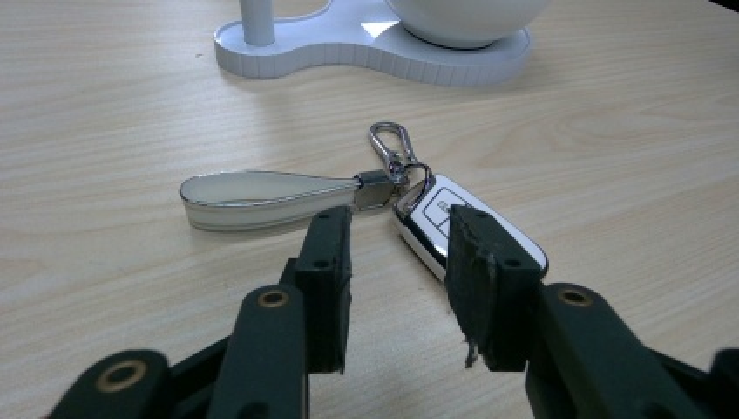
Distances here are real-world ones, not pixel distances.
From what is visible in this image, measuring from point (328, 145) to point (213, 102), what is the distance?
0.075m

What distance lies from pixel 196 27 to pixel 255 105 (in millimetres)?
112

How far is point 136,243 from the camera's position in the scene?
149mm

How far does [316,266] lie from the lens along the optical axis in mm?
75

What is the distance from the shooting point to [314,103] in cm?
22.9

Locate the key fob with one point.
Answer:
(506, 224)

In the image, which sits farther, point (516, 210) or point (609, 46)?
point (609, 46)

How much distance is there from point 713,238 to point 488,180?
11.8cm

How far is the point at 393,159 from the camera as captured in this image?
19.2cm

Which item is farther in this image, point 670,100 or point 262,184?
point 670,100

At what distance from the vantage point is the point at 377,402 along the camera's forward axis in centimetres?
12.1

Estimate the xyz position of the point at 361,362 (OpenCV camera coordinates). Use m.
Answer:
(-0.003, 0.052, 0.128)

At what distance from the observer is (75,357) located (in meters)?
0.119

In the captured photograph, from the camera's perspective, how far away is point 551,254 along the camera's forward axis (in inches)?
6.78

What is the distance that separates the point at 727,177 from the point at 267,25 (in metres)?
0.301

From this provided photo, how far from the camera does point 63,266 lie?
13.9cm

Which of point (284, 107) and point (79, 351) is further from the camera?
point (284, 107)

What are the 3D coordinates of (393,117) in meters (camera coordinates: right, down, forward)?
(0.014, -0.056, 0.230)
